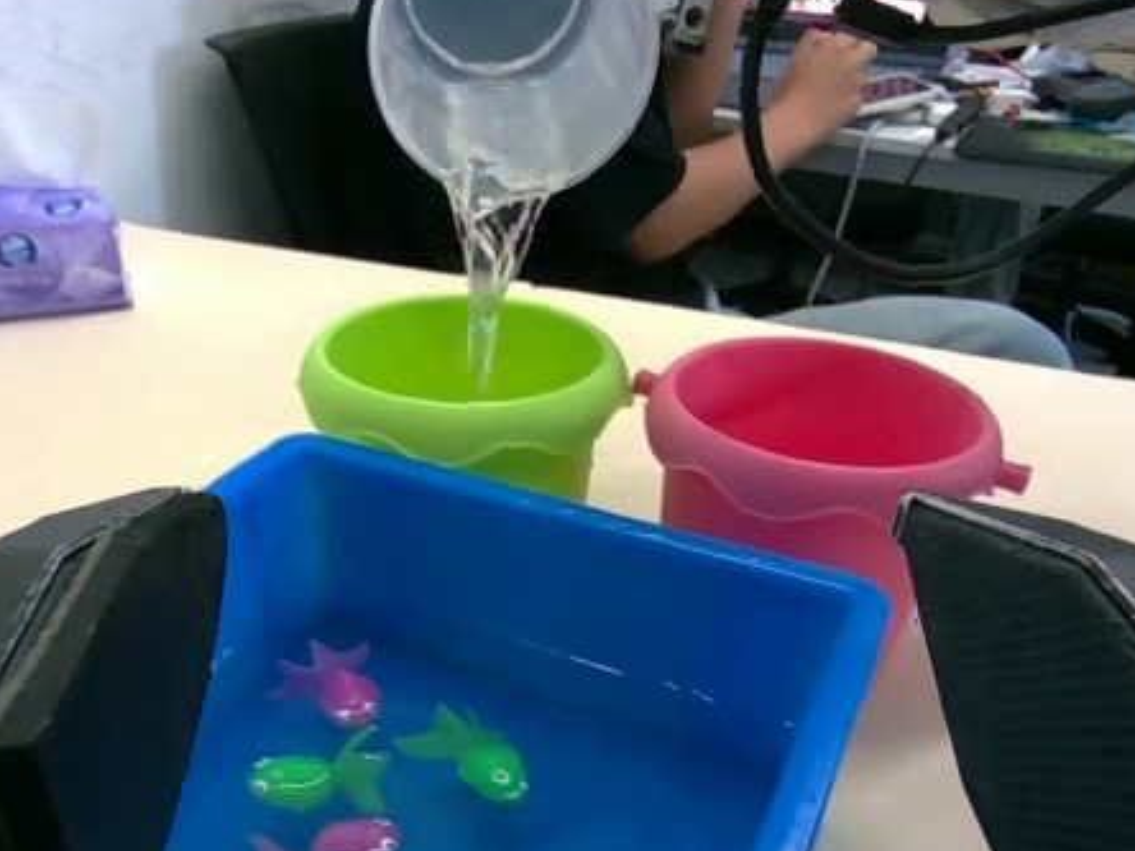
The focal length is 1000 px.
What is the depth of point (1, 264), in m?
0.62
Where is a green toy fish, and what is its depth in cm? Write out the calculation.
Location: (295, 783)
Edges: (254, 766), (382, 770)
Span in the image = √((382 − 254)² + (770 − 766)²) = 128 px
Real span ≈ 3.6 cm
Depth = focal length × real span ÷ span in the image = 1000 × 3.6 ÷ 128 = 28.1 cm
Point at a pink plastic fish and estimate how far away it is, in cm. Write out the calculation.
Location: (336, 681)
Edges: (283, 682), (377, 687)
Span in the image = √((377 − 283)² + (687 − 682)²) = 94 px
Real span ≈ 3.1 cm
Depth = focal length × real span ÷ span in the image = 1000 × 3.1 ÷ 94 = 33.0 cm
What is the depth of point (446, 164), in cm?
34.4
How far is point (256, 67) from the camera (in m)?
0.84
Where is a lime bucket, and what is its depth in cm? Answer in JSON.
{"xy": [387, 405], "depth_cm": 32.9}
